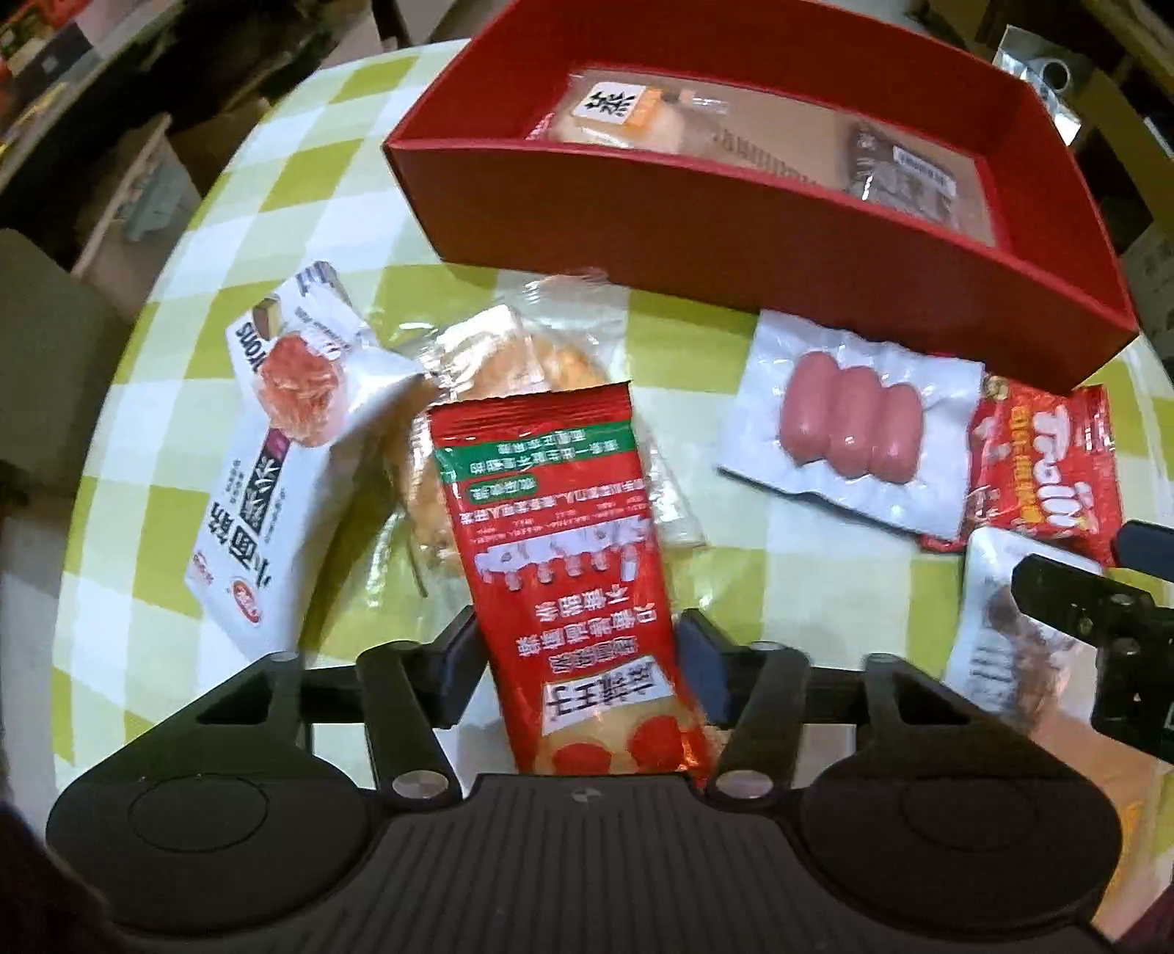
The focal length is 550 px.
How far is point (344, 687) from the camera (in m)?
0.088
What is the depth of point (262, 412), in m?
0.164
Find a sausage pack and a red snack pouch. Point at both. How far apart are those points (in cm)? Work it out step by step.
Sausage pack: at (851, 425), depth: about 17.0 cm
Red snack pouch: at (569, 557), depth: about 14.8 cm
Gap across the image: about 10.2 cm
Depth gap = 17.0 - 14.8 = 2.2 cm
Straight-line distance = sqrt(gap across the image^2 + depth gap^2) = sqrt(10.2^2 + 2.2^2) = 10.4 cm
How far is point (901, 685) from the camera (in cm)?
8.3
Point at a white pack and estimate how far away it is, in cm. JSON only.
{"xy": [279, 470], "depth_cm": 16.0}
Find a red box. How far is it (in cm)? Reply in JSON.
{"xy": [734, 213], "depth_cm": 15.2}
